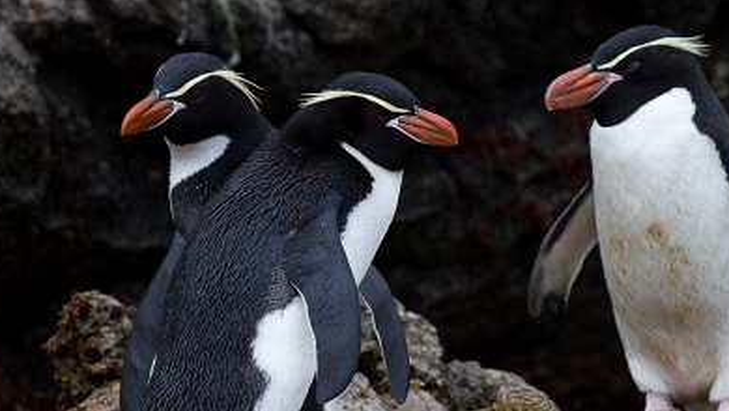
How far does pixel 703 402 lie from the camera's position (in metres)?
11.6

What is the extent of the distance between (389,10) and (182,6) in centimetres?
108

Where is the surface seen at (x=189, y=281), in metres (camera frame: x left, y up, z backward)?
(0.41, -0.18, -7.88)

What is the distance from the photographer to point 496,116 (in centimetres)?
1484

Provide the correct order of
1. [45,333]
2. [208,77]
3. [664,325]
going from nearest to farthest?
[208,77] < [664,325] < [45,333]

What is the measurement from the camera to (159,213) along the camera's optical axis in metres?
13.6

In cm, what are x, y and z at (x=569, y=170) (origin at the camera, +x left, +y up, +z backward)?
(-92, 16, -1524)

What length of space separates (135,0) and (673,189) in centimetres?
281

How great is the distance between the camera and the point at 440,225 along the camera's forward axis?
1474 cm

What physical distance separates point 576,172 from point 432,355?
193 inches

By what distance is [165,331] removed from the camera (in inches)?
313

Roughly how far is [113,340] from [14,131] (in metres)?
3.14

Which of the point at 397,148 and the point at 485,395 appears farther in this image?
the point at 485,395

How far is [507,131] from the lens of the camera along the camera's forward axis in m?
14.9

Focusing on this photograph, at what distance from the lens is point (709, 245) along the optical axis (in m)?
10.9

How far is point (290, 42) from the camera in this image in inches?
531

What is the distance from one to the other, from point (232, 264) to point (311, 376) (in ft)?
1.04

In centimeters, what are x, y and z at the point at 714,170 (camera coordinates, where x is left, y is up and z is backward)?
(-113, 11, -1089)

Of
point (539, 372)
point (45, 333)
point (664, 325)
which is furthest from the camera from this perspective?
point (539, 372)

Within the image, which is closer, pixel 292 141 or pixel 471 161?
pixel 292 141

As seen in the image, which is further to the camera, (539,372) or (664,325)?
(539,372)

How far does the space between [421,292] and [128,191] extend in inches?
74.7

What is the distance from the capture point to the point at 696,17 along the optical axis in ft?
49.6
